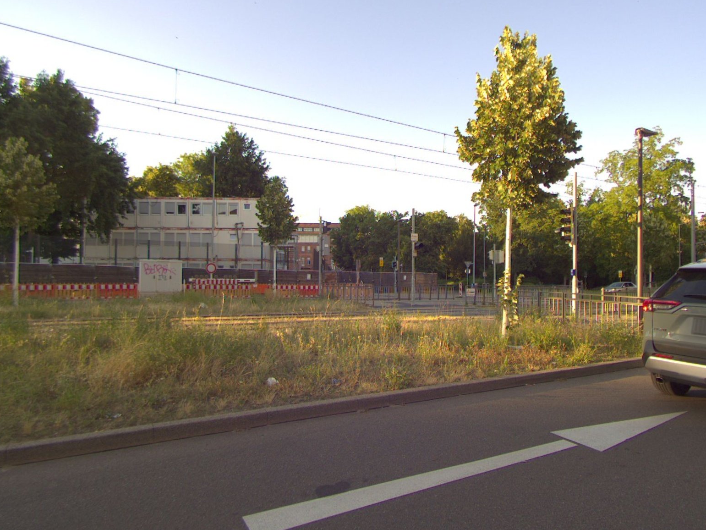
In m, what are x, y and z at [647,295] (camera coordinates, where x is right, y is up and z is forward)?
(3.41, -0.33, 5.24)

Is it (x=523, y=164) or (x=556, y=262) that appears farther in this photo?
(x=556, y=262)

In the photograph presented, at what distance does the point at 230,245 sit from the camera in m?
42.9

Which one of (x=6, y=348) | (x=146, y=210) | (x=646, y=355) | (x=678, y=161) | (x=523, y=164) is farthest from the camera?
(x=678, y=161)

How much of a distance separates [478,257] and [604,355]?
2932 inches

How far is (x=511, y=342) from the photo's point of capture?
8192mm

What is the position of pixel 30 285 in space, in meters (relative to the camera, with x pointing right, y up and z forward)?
(-18.54, -1.13, 25.86)

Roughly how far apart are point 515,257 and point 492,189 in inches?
2252

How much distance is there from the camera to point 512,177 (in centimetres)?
860

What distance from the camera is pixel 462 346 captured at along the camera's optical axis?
7843mm

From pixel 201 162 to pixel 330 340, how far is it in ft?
158

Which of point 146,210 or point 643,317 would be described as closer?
point 643,317

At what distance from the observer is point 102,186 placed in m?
34.0

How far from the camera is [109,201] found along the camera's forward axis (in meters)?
34.1

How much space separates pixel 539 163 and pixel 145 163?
65855 mm

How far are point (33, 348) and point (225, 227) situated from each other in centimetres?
3669

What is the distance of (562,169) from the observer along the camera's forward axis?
8.71 meters

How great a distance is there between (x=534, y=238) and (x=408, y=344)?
60.0m

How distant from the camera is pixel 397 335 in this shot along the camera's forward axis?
8.95 m

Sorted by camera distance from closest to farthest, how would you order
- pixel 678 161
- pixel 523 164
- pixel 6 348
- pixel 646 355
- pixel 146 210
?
pixel 646 355, pixel 6 348, pixel 523 164, pixel 146 210, pixel 678 161

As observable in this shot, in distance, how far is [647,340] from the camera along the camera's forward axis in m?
5.08

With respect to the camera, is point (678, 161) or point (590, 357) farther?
point (678, 161)

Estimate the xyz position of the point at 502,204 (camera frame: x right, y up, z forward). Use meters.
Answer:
(2.99, 1.16, 9.06)
